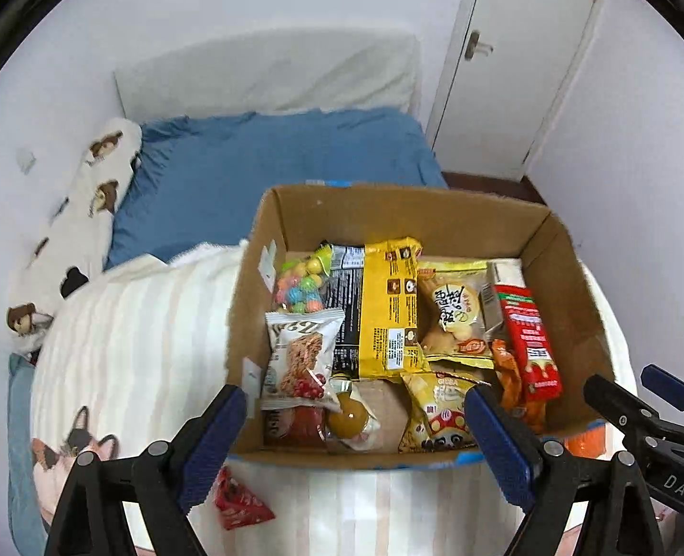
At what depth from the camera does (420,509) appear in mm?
192

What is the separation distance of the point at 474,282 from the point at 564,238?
118mm

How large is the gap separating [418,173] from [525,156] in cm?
137.3

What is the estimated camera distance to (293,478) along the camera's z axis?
21.7 centimetres

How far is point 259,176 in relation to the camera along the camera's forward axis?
2.996 ft

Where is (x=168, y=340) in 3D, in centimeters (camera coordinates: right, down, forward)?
(-18.9, 6.4, 27.3)

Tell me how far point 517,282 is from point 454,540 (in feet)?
0.930

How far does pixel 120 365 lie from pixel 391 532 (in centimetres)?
33.3

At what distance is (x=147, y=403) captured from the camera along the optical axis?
241 mm

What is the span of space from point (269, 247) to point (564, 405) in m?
0.340

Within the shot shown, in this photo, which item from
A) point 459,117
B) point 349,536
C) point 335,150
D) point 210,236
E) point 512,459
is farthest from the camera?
point 459,117

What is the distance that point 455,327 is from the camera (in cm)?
25.7

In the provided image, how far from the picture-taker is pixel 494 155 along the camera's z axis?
169.2cm

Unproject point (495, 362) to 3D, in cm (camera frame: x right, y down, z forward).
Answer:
(14.8, 7.9, 24.7)

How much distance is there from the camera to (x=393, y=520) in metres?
0.188

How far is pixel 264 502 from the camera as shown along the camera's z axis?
20.2 cm

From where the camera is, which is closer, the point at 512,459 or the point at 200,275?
the point at 512,459

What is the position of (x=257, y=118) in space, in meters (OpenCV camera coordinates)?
(-0.372, -0.708, 1.123)

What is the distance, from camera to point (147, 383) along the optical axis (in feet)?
0.826

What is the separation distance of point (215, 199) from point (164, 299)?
65.6 cm

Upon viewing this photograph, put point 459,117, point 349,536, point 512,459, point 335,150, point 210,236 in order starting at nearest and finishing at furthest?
point 512,459 → point 349,536 → point 210,236 → point 335,150 → point 459,117

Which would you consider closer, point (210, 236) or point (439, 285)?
point (439, 285)
